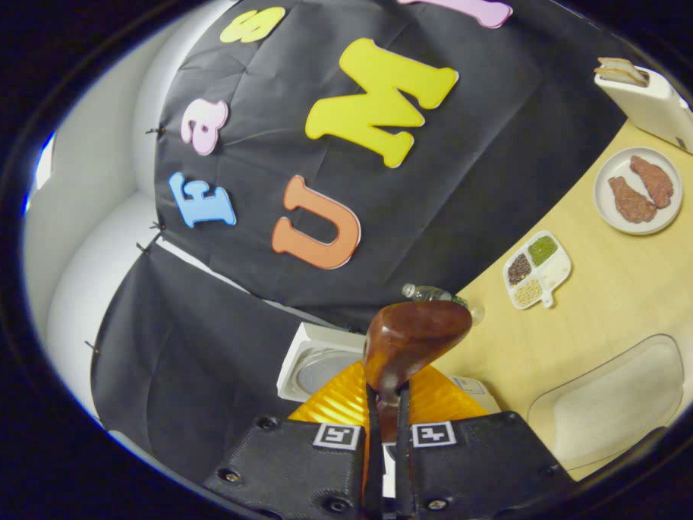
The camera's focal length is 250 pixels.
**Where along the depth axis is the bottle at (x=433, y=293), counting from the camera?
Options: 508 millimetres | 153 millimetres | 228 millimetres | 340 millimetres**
508 millimetres

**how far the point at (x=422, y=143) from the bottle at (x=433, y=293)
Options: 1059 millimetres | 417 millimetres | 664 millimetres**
417 millimetres

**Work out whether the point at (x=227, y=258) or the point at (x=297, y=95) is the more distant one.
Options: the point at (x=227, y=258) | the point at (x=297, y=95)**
the point at (x=227, y=258)

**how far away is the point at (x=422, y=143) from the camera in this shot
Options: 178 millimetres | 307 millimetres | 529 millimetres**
529 millimetres

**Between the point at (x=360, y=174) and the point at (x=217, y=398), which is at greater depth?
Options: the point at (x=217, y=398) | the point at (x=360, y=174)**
the point at (x=217, y=398)

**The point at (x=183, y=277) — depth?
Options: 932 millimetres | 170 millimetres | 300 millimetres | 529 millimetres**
932 millimetres

